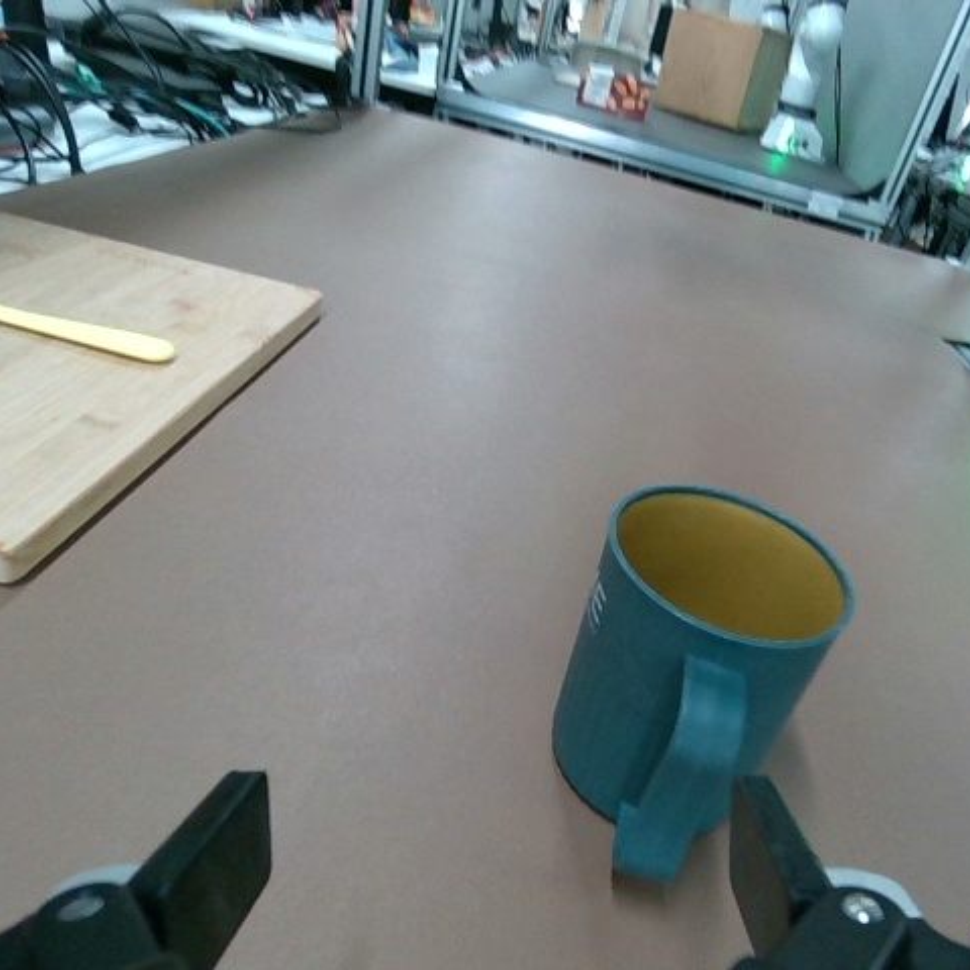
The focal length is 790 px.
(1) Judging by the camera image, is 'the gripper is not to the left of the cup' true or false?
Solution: False
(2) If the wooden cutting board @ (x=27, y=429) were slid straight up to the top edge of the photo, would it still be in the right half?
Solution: No
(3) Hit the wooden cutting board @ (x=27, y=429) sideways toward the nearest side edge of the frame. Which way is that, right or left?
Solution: Left
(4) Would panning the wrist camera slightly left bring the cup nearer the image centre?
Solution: No
